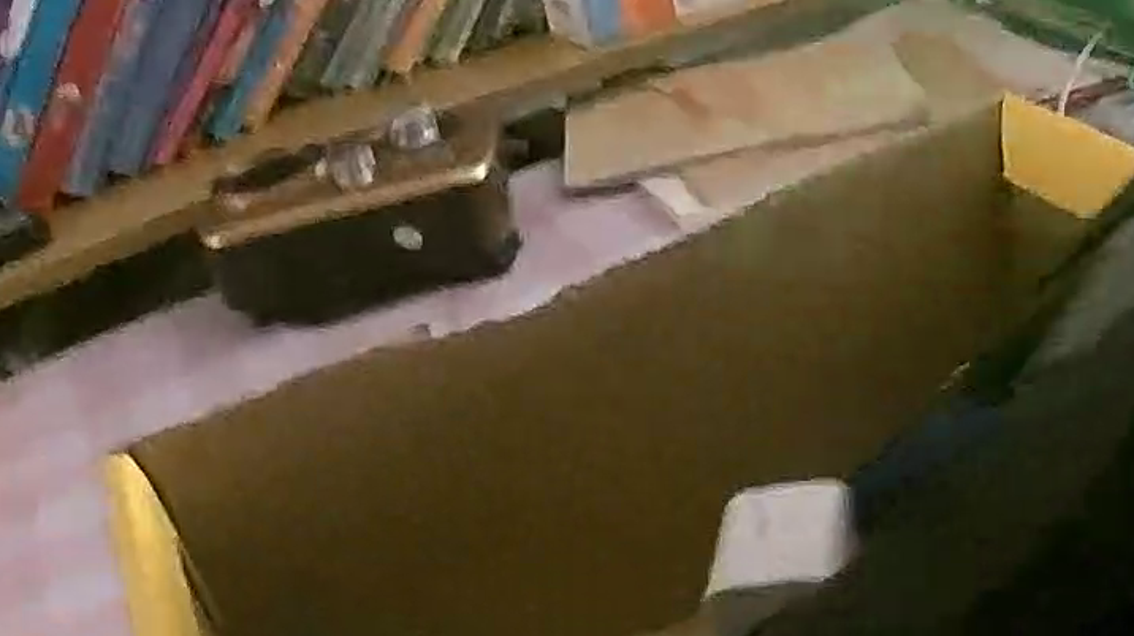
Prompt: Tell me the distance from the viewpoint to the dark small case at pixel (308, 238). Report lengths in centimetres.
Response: 48.2

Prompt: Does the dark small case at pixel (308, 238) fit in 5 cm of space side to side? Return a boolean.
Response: False

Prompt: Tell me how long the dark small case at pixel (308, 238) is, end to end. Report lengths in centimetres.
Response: 13.1

